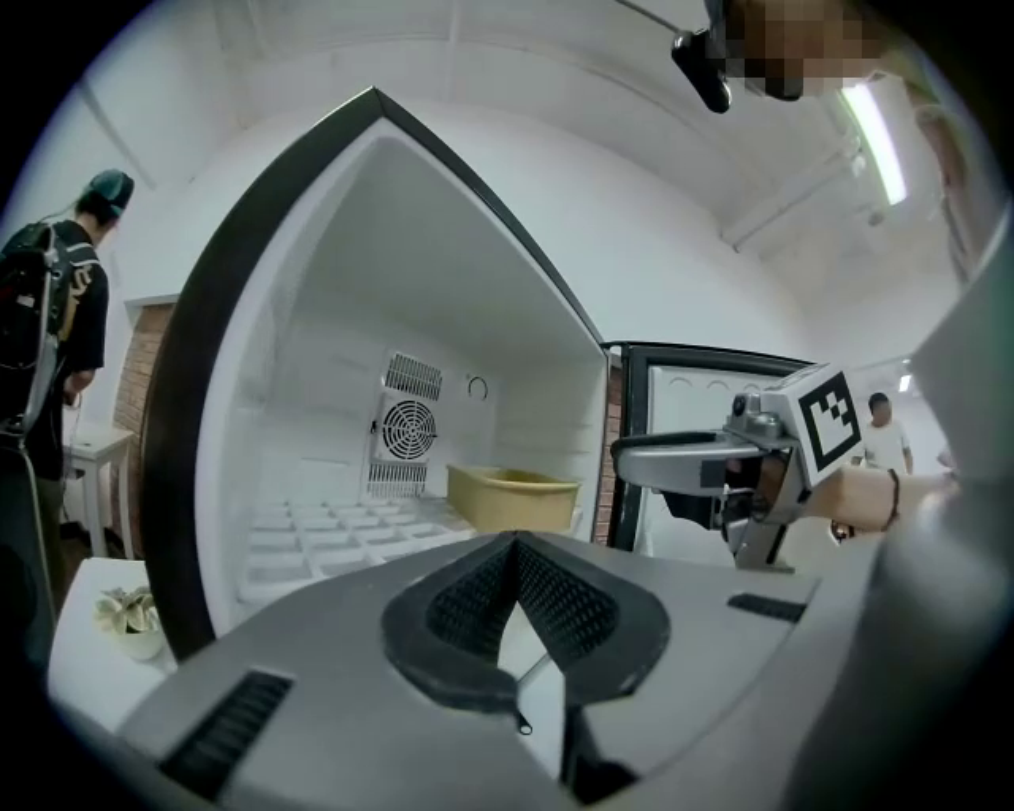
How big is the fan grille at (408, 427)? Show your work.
Actual span ≈ 8.1 cm
Opposite edges: (408, 401), (408, 460)
Apparent span = 460 − 401 = 59 px
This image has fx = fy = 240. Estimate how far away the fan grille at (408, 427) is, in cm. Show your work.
Depth = focal length × actual span ÷ apparent span = 240 × 8.1 ÷ 59 = 32.9 cm
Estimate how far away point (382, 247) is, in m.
0.16
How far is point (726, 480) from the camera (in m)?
0.12
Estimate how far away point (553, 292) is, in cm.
21.8
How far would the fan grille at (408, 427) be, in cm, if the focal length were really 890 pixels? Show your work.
Depth = focal length × actual span ÷ apparent span = 890 × 8.1 ÷ 59 = 122.2 cm
